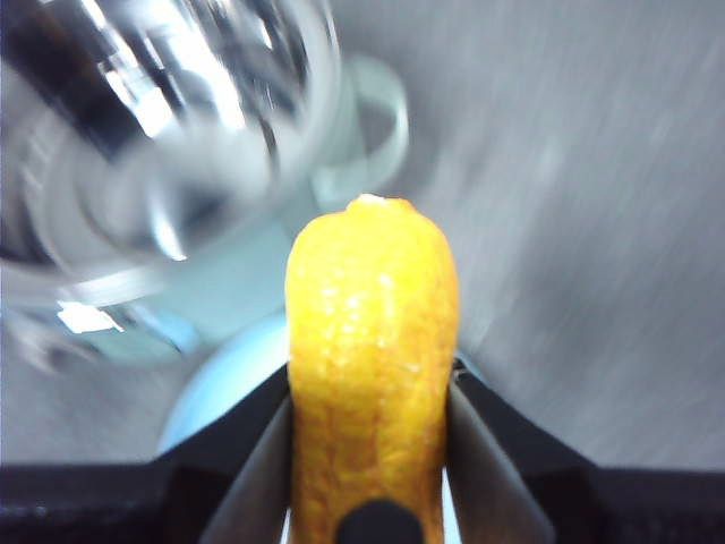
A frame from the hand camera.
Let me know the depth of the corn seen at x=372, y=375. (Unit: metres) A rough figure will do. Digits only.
0.09
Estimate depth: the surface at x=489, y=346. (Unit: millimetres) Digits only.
330
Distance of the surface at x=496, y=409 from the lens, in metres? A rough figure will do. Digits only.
0.10
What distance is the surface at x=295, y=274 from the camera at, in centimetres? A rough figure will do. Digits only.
10
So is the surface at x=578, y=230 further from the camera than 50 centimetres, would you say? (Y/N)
N
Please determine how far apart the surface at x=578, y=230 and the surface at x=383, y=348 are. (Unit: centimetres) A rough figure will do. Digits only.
30
